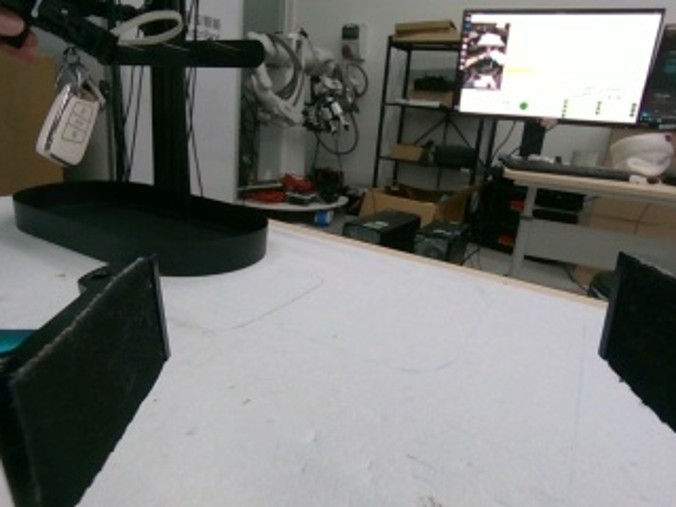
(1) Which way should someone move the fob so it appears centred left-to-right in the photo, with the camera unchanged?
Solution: Right
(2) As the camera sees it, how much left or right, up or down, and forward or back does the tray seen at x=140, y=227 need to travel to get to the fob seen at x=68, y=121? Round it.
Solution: Left by 1 cm, up by 8 cm and back by 13 cm
